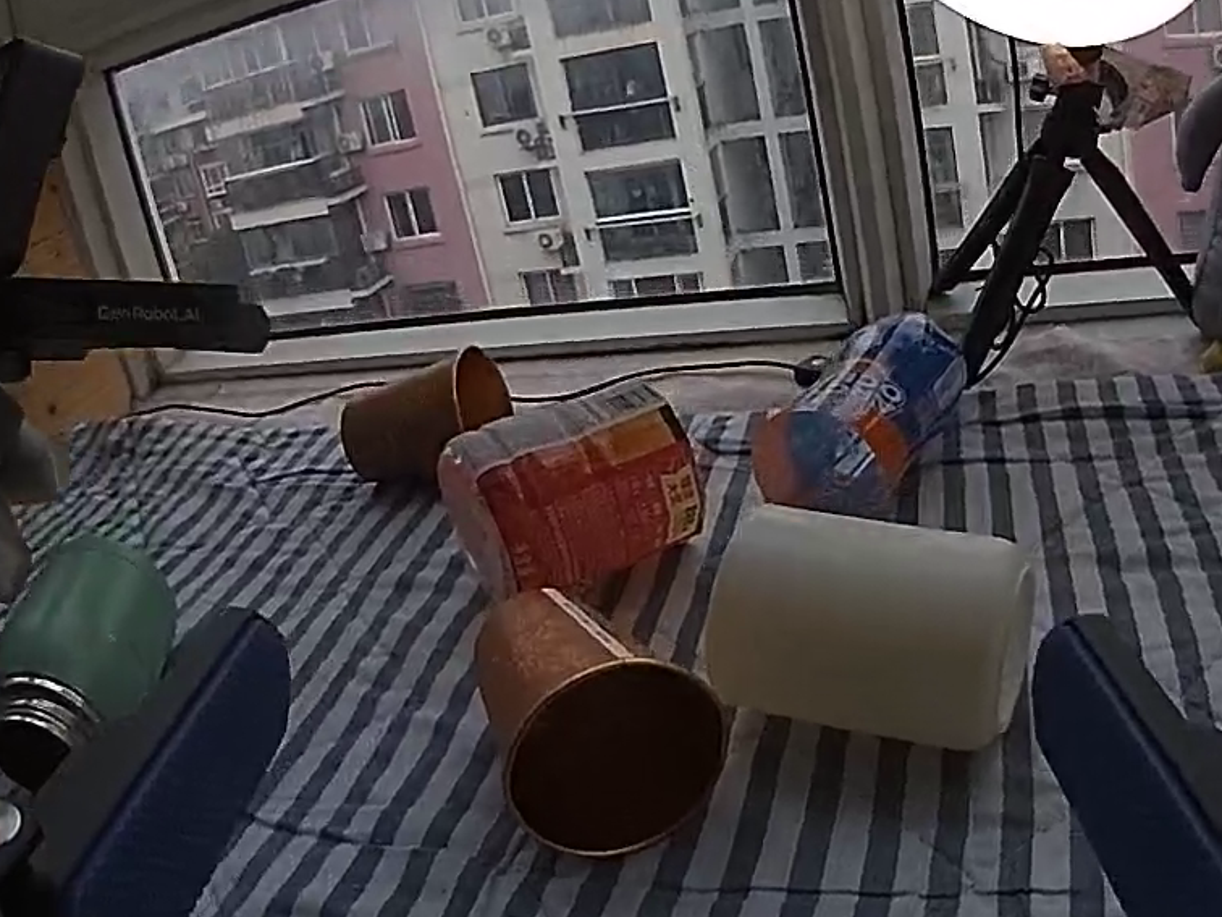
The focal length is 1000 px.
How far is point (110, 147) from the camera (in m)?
0.824
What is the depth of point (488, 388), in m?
0.563
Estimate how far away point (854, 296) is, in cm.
66.1
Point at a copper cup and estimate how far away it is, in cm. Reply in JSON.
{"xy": [395, 427], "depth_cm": 54.1}
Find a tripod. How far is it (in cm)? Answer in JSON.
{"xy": [1015, 222], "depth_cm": 51.5}
